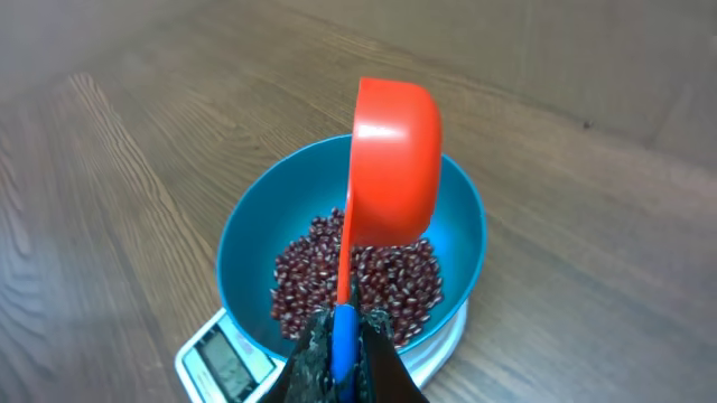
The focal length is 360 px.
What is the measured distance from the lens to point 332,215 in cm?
30.9

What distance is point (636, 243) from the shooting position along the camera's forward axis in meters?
0.289

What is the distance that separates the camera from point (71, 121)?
0.618 metres

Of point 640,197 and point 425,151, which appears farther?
point 640,197

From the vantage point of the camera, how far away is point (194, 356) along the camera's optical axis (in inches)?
11.25

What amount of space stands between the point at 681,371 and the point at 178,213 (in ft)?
1.518

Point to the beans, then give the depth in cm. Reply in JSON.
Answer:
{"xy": [381, 280], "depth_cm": 25.3}

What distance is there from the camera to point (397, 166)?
10.8 cm

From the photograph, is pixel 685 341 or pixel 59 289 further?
pixel 59 289

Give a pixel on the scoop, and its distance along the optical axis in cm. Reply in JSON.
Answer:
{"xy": [394, 163], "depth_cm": 10.7}

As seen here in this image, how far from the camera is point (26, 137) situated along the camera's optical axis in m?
0.616

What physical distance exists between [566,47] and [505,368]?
0.982 ft

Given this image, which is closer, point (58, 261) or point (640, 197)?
point (640, 197)

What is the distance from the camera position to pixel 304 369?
6.3cm

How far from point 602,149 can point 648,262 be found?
0.126 m

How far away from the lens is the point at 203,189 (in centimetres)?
43.5

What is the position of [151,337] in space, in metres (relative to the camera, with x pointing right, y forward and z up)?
(-0.183, 0.323, -0.124)

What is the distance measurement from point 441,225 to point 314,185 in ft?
0.347

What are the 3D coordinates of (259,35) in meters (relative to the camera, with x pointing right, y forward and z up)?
(-0.182, 0.687, 0.312)
